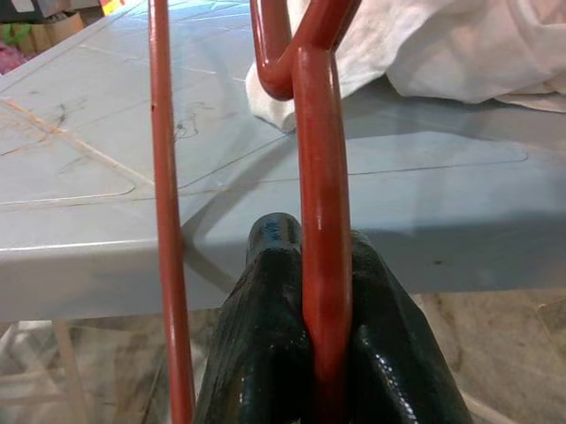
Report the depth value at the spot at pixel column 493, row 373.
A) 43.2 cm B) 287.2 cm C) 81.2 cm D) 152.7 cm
C
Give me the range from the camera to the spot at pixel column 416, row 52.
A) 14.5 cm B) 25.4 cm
A
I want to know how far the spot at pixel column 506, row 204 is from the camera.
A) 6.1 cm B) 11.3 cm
B
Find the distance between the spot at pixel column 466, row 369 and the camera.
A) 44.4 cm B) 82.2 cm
B
